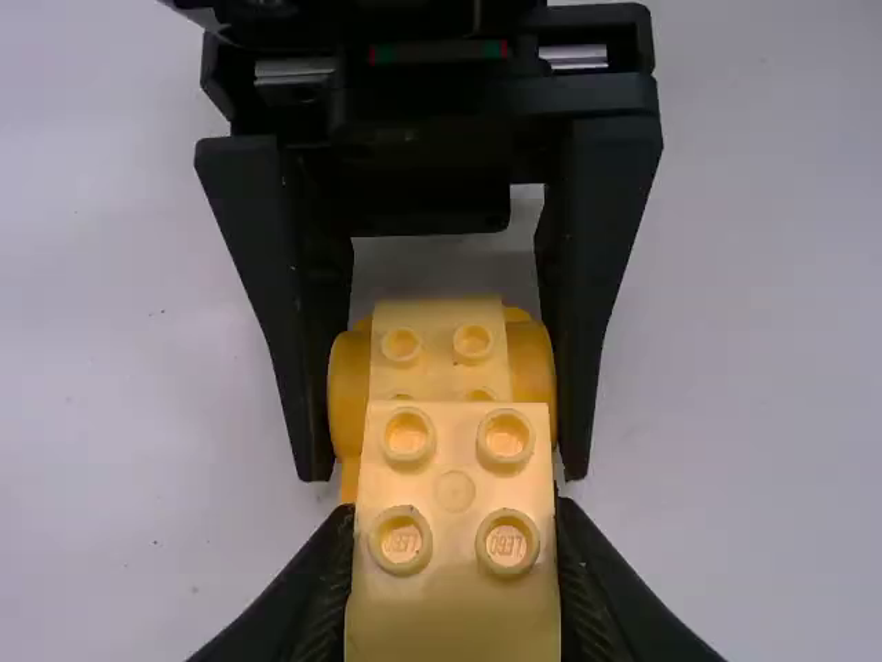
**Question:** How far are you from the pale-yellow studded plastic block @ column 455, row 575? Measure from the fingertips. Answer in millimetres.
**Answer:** 14 millimetres

